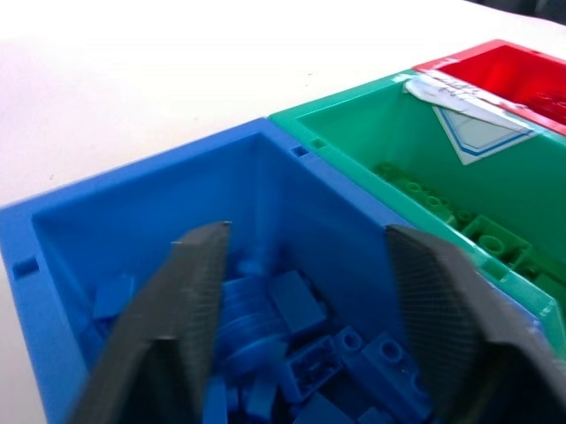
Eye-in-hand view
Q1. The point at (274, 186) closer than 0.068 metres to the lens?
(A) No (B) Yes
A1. (A) No

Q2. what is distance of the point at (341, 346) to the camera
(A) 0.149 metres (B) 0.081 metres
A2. (A) 0.149 metres

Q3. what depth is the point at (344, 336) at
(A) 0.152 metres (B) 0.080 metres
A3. (A) 0.152 metres

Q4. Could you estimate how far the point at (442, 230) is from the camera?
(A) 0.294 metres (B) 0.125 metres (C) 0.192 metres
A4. (B) 0.125 metres

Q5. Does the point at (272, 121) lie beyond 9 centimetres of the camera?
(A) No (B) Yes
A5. (B) Yes

